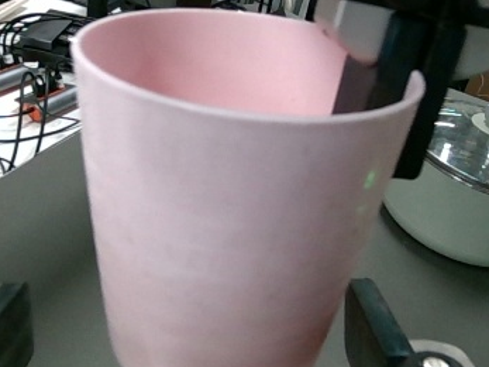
**Relative to where the hand is now, is the pink cup left or right?
[A] left
[B] right**
B

**up or down in the cam view to aim at the pink cup
[A] up
[B] down**
A

**The pink cup — depth?
[A] 0.064 metres
[B] 0.108 metres
[C] 0.023 metres
[D] 0.039 metres**
B

